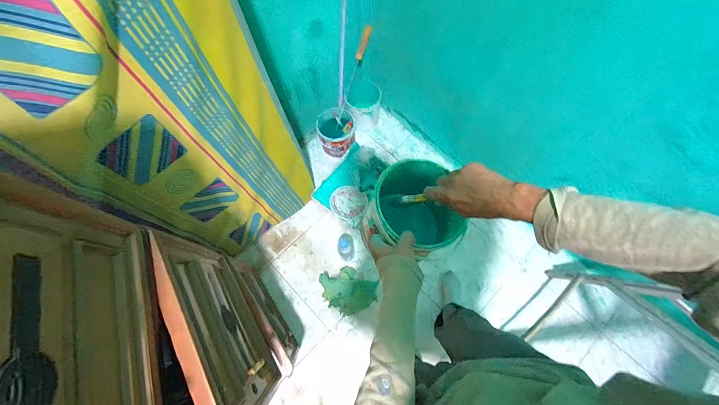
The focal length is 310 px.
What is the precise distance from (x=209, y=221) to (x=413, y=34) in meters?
1.117

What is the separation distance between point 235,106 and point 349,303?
2.954 ft

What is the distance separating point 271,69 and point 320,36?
0.254m

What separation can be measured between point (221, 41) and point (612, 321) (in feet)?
5.703

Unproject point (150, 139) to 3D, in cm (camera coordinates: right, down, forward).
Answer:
(-51.7, -15.7, 75.5)

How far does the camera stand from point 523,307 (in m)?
1.349

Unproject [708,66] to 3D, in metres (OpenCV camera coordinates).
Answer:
(0.775, -0.302, 0.678)

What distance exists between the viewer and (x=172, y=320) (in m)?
0.506

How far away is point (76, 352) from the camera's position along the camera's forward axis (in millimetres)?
339

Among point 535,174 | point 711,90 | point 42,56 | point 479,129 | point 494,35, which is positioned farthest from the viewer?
point 479,129

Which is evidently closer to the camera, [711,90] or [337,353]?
[711,90]

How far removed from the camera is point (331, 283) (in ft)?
4.401

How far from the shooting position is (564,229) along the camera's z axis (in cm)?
36.2

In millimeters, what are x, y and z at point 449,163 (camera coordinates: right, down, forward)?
(467, -201, 1584)

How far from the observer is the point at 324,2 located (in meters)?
1.170

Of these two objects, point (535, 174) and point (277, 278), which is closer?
point (535, 174)

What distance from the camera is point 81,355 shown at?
344mm

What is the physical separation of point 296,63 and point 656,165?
127.6cm

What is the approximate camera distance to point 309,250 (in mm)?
1443

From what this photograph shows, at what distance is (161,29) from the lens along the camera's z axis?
60.8cm

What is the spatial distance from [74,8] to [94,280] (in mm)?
428

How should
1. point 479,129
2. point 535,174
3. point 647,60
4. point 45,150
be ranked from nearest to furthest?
point 45,150 → point 647,60 → point 535,174 → point 479,129

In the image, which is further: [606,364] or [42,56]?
[606,364]
